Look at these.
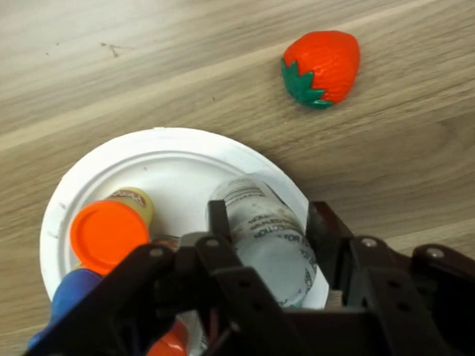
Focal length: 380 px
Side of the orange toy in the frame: right.
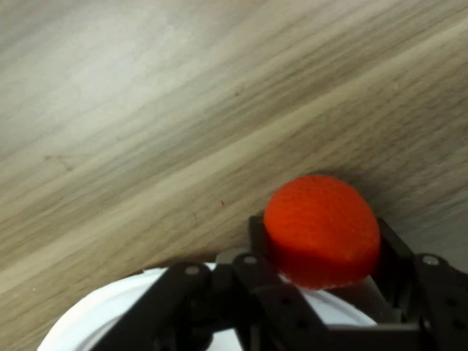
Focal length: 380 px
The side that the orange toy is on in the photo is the right.
